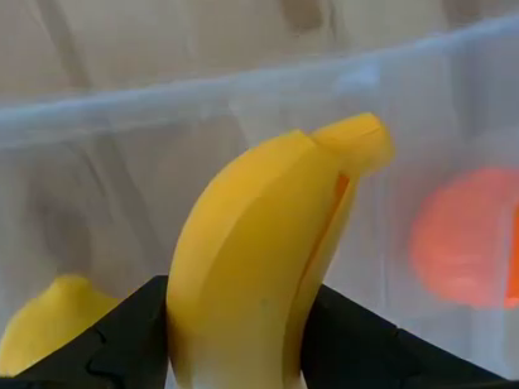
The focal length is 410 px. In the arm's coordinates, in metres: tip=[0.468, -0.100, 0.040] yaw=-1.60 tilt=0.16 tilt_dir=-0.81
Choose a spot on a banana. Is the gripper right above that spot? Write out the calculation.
Banana: at (262, 273)
Spot straight below the gripper: (239, 297)
Gap right in the image ≈ -0.001 m
Gap up in the image ≈ 0.017 m
Image right, in the arm's axes = (cos(yaw), sin(yaw)) = (cos(-1.60), sin(-1.60)) = (-0.029, -1.000)
Image up, in the arm's axes = (-sin(yaw), cos(yaw)) = (1.000, -0.029)
Move = gap right × image right + gap up × image up = -0.001 × (-0.029, -1.000) + 0.017 × (1.000, -0.029) = (0.017, 0.001) m
Goal = tip + move = (0.468, -0.100) + (0.017, 0.001) = (0.485, -0.099) m
Distance to move = √(0.017² + 0.001²) = 0.017 m
Lined up (within 0.02 m)? 0.017 < 0.02, so yes
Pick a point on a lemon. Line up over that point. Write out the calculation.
Lemon: at (53, 326)
Spot straight below the gripper: (239, 297)
Gap right in the image ≈ -0.052 m
Gap up in the image ≈ -0.011 m
Image right, in the arm's axes = (cos(yaw), sin(yaw)) = (cos(-1.60), sin(-1.60)) = (-0.029, -1.000)
Image up, in the arm's axes = (-sin(yaw), cos(yaw)) = (1.000, -0.029)
Move = gap right × image right + gap up × image up = -0.052 × (-0.029, -1.000) + (-0.011) × (1.000, -0.029) = (-0.009, 0.052) m
Goal = tip + move = (0.468, -0.100) + (-0.009, 0.052) = (0.459, -0.048) m
Distance to move = √((-0.009)² + 0.052²) = 0.053 m
Lined up before moving (within 0.02 m)? 0.053 ≥ 0.02, so no
